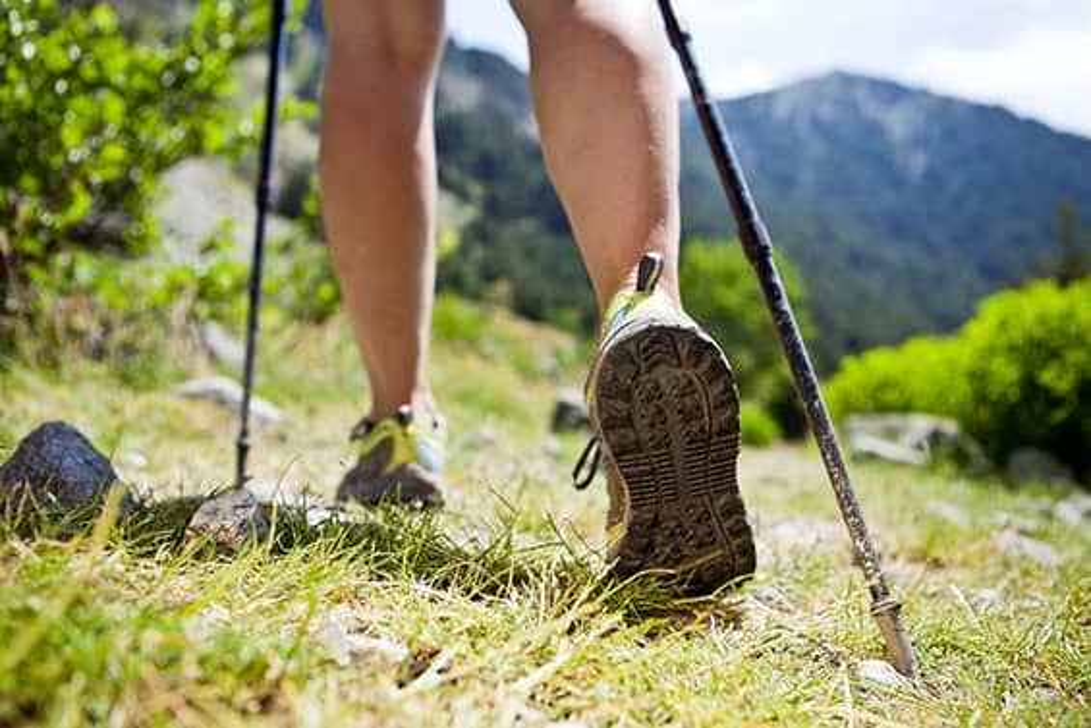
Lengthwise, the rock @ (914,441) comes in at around 1.7 feet.
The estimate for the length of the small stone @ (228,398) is 0.8 feet.
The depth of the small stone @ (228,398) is 8.7 feet.
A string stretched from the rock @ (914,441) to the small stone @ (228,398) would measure 9.3 feet.
